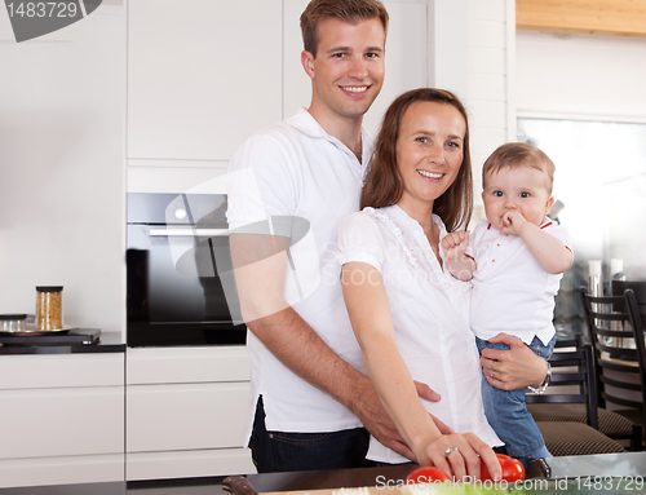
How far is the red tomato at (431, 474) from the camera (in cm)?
63.8
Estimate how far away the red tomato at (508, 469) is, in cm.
69.7
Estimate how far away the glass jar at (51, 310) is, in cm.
247.7
